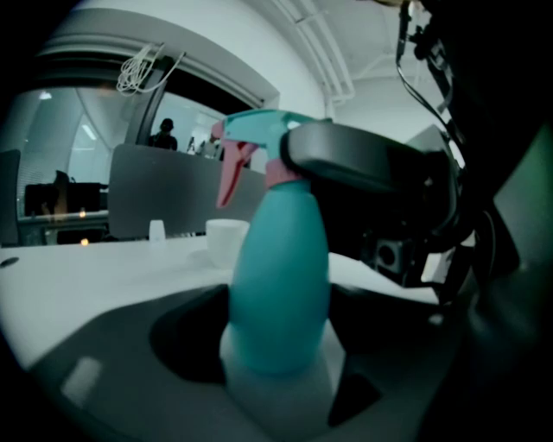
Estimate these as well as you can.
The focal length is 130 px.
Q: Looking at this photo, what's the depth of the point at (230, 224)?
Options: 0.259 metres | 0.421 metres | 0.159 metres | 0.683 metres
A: 0.259 metres
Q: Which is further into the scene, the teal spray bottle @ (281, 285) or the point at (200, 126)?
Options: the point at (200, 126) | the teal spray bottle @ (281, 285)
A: the point at (200, 126)
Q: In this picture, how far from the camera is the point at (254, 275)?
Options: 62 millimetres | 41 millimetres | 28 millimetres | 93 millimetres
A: 62 millimetres
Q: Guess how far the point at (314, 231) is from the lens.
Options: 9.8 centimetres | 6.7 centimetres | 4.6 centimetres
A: 6.7 centimetres
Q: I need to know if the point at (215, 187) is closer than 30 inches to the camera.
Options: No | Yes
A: Yes
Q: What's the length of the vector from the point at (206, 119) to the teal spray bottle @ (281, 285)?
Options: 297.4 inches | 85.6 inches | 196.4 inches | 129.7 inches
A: 196.4 inches
